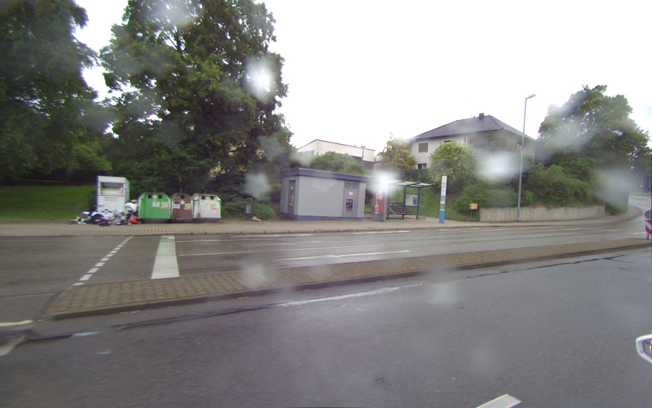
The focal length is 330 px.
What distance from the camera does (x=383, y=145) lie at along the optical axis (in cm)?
4784

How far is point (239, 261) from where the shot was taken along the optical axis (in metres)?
8.12

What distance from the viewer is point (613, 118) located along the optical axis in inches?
1347

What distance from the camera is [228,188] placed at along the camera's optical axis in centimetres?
2290

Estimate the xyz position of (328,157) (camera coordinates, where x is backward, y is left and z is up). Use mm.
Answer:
(-39006, 39, 5499)

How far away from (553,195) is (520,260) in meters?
27.8

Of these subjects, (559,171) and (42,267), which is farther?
(559,171)

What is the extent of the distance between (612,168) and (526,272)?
38537 mm

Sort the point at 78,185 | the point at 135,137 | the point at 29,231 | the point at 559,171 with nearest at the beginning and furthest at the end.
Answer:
the point at 29,231, the point at 135,137, the point at 78,185, the point at 559,171

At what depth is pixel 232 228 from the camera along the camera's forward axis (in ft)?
53.9

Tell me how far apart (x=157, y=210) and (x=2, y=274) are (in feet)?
37.6

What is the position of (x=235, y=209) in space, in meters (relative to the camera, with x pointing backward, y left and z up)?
(-21.57, 5.98, -0.17)

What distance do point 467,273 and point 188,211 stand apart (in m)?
15.1

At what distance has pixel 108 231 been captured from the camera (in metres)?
13.9

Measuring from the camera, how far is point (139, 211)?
55.1 feet

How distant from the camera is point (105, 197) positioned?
16530mm

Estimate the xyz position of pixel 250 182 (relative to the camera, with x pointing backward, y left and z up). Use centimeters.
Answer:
(-2424, 567, 166)

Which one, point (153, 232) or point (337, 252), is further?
point (153, 232)

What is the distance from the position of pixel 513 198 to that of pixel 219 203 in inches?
958

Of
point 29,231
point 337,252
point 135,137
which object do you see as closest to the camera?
point 337,252

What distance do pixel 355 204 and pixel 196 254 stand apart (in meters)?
16.5

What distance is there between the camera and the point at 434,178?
31.6 m
